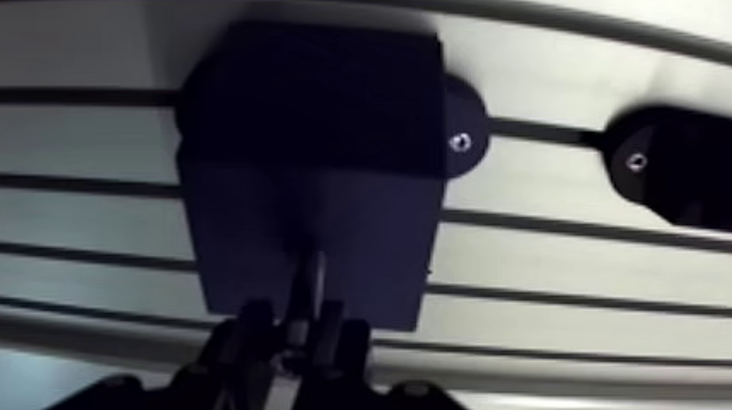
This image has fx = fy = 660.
Prompt: How far back from the lens is point (239, 327)? (in millimeters) Leave out the unit.
Response: 159

Prompt: Does point (139, 144) appear deeper in the image than point (354, 21)?
Response: yes

Prompt: ok so point (75, 168) and point (316, 337), which one is further away from the camera in this shot
Response: point (75, 168)

Prompt: Compare the depth of point (318, 308) and point (610, 91). Which is farther?
Response: point (610, 91)

Prompt: Estimate how far point (354, 21) lies from point (318, 308) in the physical scene. (in millimeters) Leave out the unit.
Response: 101

